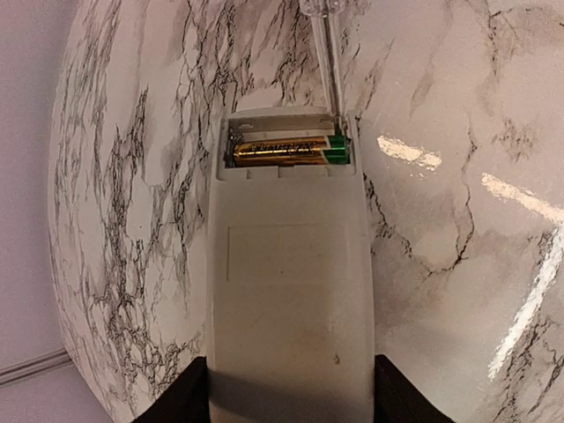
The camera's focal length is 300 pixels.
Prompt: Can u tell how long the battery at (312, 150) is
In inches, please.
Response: 1.6 inches

